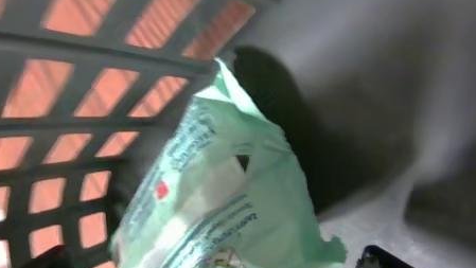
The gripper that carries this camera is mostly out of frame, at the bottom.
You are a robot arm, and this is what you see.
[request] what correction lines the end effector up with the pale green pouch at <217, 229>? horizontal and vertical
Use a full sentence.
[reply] The horizontal and vertical correction to target the pale green pouch at <217, 229> is 2 millimetres right and 7 millimetres up.
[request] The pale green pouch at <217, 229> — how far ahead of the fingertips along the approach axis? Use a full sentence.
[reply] The approach-axis offset between the TCP and the pale green pouch at <217, 229> is 7 millimetres.
